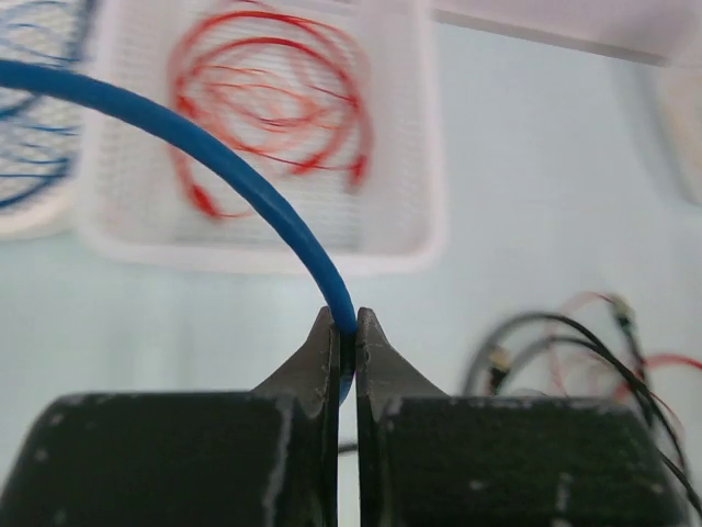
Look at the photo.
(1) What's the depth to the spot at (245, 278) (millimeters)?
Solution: 390mm.
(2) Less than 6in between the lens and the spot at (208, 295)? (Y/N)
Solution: N.
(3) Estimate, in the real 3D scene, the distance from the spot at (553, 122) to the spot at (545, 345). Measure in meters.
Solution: 0.278m.
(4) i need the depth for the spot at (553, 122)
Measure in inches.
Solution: 20.9in.
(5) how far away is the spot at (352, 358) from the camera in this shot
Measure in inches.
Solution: 3.8in.
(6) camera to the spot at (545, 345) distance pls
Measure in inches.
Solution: 17.6in.
